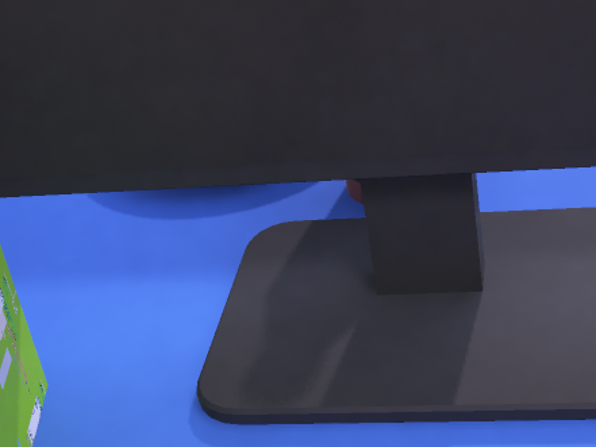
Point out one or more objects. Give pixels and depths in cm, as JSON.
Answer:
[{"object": "monitor", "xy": [376, 97], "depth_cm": 57.5}]

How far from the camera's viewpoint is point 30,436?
601 mm

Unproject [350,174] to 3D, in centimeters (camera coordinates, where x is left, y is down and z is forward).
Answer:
(-2.5, -2.4, 60.0)

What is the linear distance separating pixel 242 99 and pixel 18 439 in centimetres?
19.0

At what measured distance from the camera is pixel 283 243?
70.5 cm

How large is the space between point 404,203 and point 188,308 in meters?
0.14

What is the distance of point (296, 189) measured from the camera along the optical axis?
0.78 meters

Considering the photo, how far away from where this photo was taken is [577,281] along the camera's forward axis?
0.63 m

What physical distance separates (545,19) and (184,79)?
16.9cm

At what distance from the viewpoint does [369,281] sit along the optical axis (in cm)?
65.9

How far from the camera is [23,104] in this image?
609mm

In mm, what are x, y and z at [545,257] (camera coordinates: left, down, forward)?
(-131, 18, 653)

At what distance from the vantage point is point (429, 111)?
574 mm

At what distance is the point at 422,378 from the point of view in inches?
22.98
